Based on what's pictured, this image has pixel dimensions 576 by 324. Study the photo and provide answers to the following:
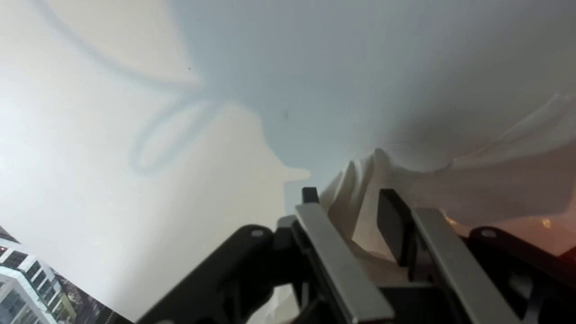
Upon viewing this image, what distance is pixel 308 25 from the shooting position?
5.17 inches

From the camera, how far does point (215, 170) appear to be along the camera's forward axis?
0.667 ft

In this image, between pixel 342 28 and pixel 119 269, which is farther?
pixel 119 269

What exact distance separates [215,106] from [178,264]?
0.193 m

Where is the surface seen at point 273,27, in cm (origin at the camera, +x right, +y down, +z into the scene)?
(-0.7, -5.6, 13.5)

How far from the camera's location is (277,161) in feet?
0.617

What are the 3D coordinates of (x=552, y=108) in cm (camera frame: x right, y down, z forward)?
(10.7, -2.3, 13.5)

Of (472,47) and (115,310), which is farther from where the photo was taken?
(115,310)

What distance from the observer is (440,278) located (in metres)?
0.100

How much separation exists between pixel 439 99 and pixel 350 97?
38mm

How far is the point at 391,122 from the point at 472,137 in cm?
3.7

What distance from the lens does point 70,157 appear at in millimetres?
224

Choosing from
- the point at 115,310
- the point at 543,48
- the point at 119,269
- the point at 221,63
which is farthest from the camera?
the point at 115,310

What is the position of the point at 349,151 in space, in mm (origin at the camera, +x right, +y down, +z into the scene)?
(31, -6, 172)

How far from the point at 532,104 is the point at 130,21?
174 millimetres

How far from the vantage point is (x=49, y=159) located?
0.757 feet

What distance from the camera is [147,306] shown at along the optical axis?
1.321ft

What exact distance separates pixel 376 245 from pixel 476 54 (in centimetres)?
10.9

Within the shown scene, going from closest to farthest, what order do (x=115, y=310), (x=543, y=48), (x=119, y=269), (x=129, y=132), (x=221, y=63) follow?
(x=543, y=48)
(x=221, y=63)
(x=129, y=132)
(x=119, y=269)
(x=115, y=310)

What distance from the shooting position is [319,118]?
16.1 cm

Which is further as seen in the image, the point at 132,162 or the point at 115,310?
the point at 115,310

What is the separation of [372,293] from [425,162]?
106 mm

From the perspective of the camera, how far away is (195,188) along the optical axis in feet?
0.720
